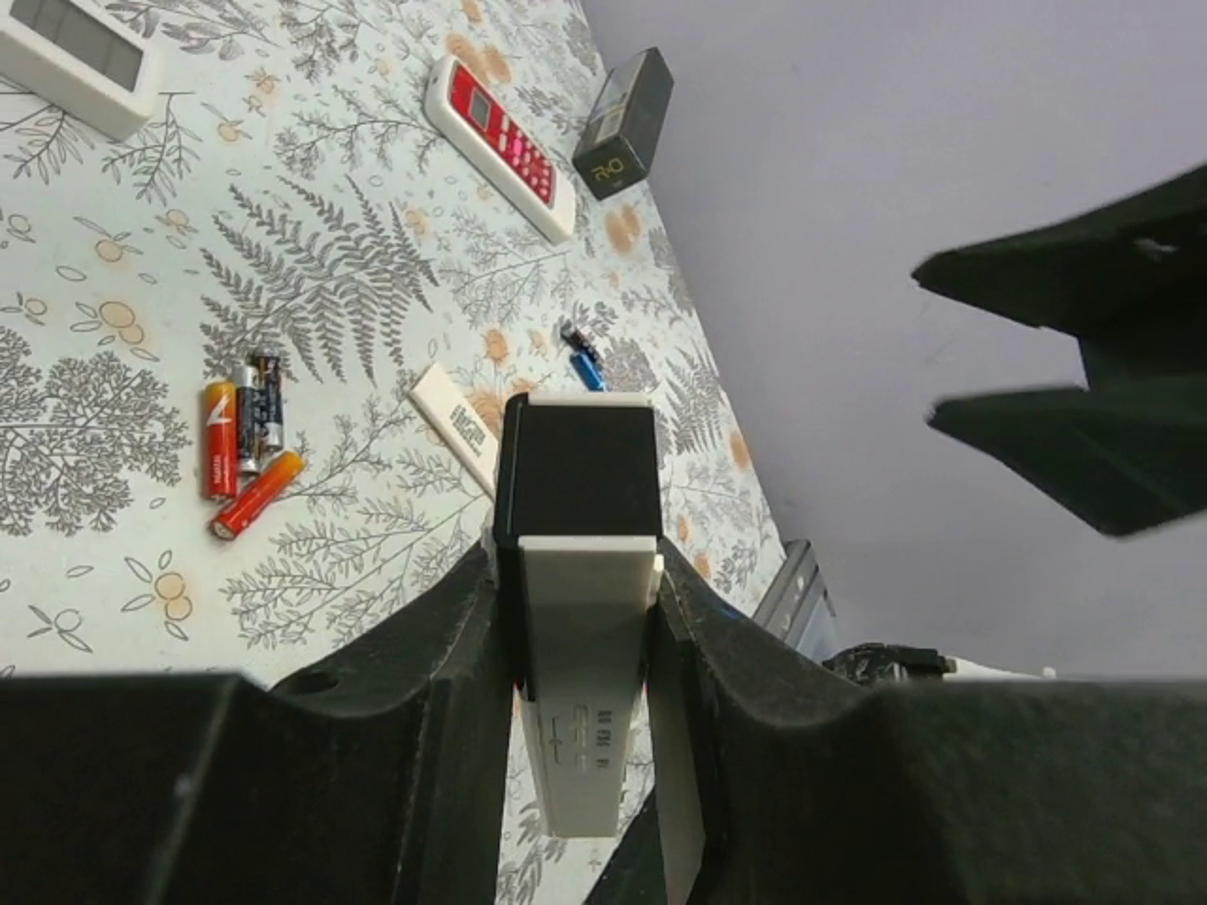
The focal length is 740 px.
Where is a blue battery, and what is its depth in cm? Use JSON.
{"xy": [579, 359], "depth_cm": 49.9}
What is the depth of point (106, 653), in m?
0.223
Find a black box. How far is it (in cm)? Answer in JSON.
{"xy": [613, 155], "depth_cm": 57.0}
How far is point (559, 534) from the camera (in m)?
0.098
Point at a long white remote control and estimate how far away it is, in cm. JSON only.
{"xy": [459, 104], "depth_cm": 43.9}
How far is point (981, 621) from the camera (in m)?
0.743
